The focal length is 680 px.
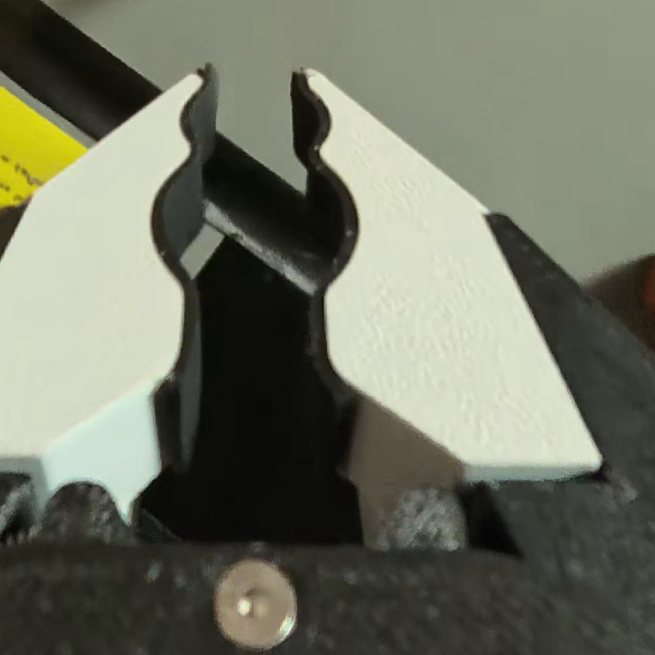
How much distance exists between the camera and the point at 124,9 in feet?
0.589

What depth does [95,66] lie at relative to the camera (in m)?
0.183

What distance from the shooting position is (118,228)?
0.088 metres

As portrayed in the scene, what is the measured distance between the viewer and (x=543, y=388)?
7.7 centimetres

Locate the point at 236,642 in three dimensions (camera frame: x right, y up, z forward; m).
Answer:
(-0.007, -0.021, 0.057)

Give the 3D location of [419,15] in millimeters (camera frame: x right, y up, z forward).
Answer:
(27, 90, 182)

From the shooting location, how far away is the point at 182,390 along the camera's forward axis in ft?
0.247

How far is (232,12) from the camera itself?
0.180 m

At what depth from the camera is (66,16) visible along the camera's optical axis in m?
0.180

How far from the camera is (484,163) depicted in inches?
7.57

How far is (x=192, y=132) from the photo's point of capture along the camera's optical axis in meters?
0.111
